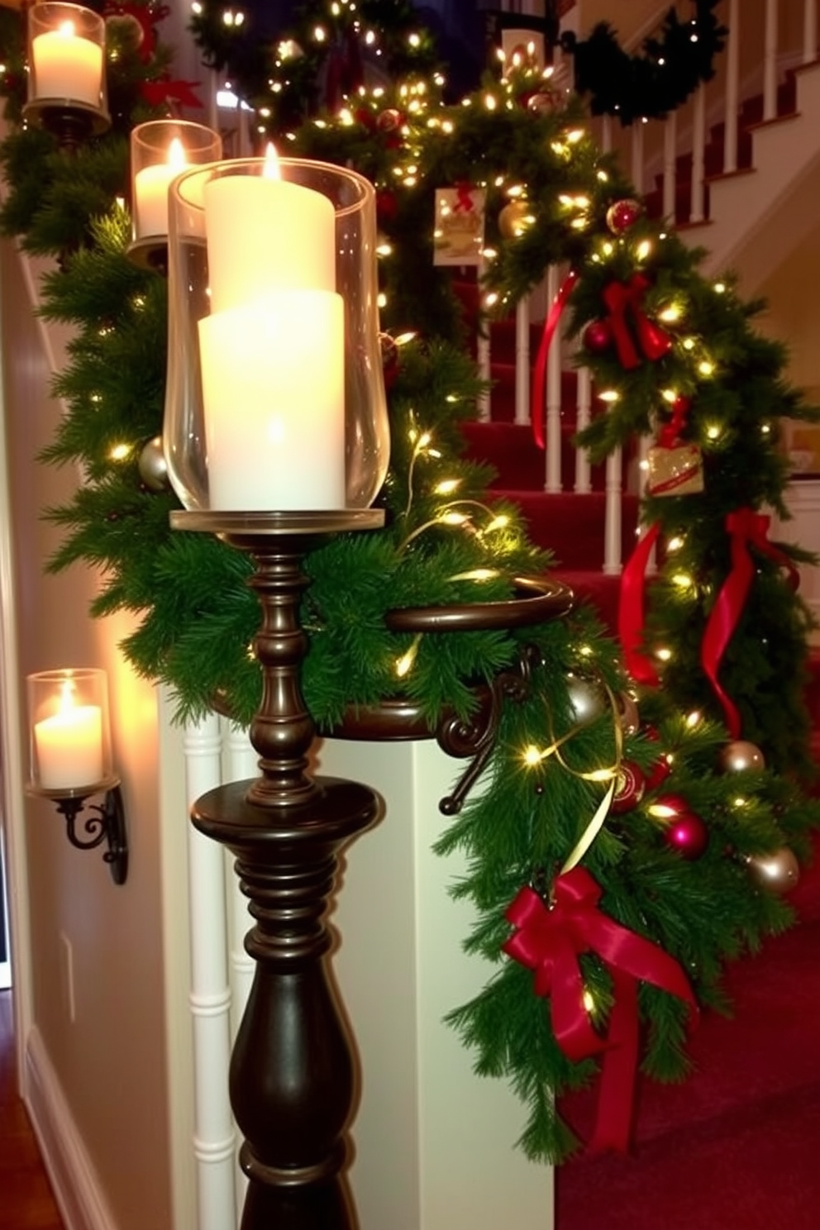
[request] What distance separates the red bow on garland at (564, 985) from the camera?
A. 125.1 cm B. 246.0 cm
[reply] A
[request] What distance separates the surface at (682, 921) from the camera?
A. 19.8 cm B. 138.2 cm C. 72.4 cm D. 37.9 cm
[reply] B
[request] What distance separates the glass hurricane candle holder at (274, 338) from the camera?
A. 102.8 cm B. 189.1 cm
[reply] A
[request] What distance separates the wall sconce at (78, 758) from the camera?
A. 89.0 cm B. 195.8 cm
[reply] B
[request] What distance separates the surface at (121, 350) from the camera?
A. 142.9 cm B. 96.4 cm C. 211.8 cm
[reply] A
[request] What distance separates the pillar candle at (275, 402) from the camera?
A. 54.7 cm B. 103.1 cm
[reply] B
